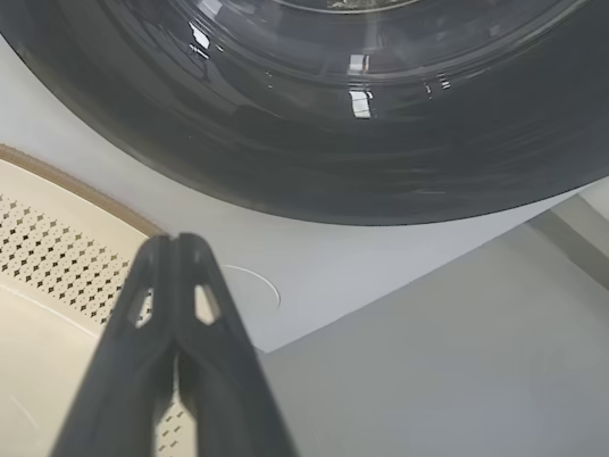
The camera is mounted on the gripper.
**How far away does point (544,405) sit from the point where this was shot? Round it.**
It's 106 cm away.

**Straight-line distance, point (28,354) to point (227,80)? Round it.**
About 31 cm.

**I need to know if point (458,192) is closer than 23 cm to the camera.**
No.

